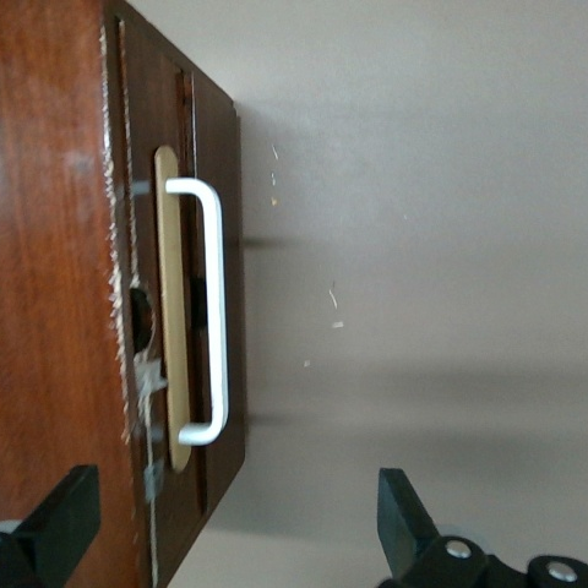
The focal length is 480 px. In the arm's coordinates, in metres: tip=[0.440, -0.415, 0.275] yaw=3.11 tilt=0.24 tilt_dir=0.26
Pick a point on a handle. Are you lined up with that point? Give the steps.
Handle: pixel (196, 434)
Going straight down, the gripper lands at: (328, 319)
Offset right in the picture ≈ -0.064 m
Offset up in the picture ≈ -0.041 m
Picture right, in the arm's axes = (cos(yaw), sin(yaw)) = (cos(3.11), sin(3.11)) = (-1.000, 0.032)
Picture up, in the arm's axes = (-sin(yaw), cos(yaw)) = (-0.032, -1.000)
Move = offset right × picture right + offset up × picture up = -0.064 × (-1.000, 0.032) + (-0.041) × (-0.032, -1.000) = (0.065, 0.039) m
Target = tip + move = (0.440, -0.415) + (0.065, 0.039) = (0.505, -0.376) m
Distance to move = √(0.065² + 0.039²) = 0.076 m
Lined up (within 0.02 m)? 0.076 ≥ 0.02, so no
